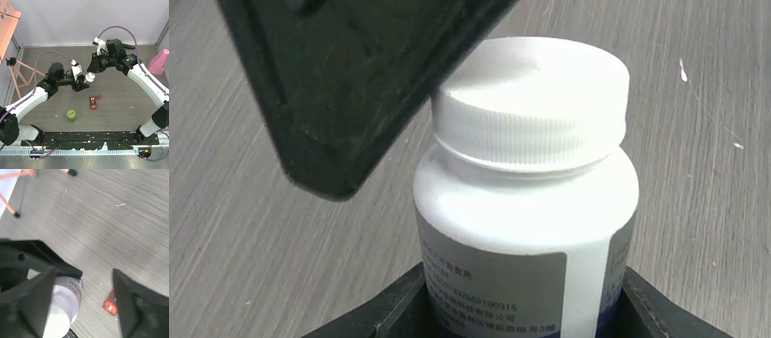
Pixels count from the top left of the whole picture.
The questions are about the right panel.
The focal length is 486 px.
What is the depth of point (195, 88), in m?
0.443
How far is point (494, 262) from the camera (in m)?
0.093
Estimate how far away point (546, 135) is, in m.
0.083
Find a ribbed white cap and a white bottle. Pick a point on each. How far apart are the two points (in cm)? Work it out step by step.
Ribbed white cap: at (533, 96), depth ≈ 8.5 cm
White bottle: at (524, 269), depth ≈ 9.4 cm
Difference across the image ≈ 3.1 cm
Depth difference = 9.4 - 8.5 = 0.9 cm
Straight-line distance = √(difference across the image² + depth difference²) = √(3.1² + 0.9²) = 3.2 cm
